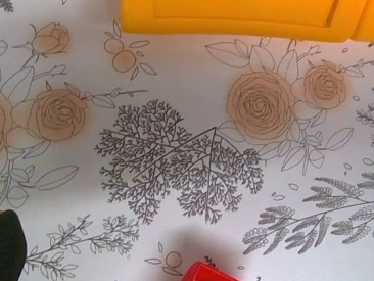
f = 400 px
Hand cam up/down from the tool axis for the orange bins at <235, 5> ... up
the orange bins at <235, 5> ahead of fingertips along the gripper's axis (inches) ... 4.6
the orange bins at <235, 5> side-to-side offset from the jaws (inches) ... right 0.4
